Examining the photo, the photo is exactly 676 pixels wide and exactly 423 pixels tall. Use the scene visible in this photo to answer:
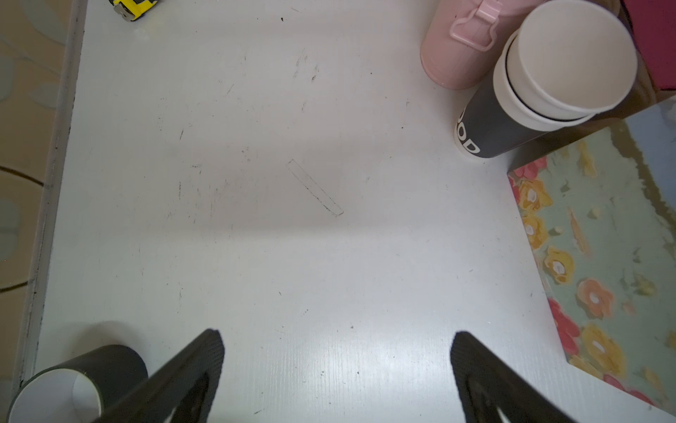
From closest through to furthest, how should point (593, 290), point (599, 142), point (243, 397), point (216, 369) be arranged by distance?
point (216, 369) → point (599, 142) → point (593, 290) → point (243, 397)

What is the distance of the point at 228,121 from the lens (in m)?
0.303

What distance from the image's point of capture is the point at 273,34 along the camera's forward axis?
32.1 centimetres

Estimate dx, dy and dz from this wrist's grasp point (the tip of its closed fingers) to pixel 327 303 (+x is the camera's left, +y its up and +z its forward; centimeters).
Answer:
(1.0, -4.8, 17.5)

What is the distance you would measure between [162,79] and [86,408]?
1.211 ft

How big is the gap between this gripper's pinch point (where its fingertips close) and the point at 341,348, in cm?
19.2

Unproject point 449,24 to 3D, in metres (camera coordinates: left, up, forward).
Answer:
(-0.117, 0.181, 0.245)

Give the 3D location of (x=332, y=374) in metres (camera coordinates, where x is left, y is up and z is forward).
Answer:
(0.004, -0.168, 0.259)

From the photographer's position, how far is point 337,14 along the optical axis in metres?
0.325

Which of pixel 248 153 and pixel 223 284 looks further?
pixel 248 153

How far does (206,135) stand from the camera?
30.0cm

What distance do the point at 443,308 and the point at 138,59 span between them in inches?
19.28

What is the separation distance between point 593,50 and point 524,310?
240 millimetres

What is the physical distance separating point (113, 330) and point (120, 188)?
155 millimetres

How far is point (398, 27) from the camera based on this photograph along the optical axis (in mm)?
322

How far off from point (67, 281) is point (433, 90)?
0.497 metres

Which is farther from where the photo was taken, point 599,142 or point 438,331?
point 438,331

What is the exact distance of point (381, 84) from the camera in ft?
1.016

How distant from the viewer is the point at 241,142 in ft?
0.980

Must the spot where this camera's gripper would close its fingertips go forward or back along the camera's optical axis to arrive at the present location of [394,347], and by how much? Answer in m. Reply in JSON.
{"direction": "forward", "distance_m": 0.168}

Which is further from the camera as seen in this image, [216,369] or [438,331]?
[438,331]

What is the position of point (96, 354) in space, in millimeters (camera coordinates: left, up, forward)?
(247, -138, 241)

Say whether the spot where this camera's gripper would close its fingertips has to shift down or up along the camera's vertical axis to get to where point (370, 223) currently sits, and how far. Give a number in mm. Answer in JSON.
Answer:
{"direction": "up", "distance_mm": 37}

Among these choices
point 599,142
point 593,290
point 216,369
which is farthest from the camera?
point 593,290

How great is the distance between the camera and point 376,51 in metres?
0.317

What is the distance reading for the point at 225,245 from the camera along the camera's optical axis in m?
0.280

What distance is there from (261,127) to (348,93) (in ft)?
0.394
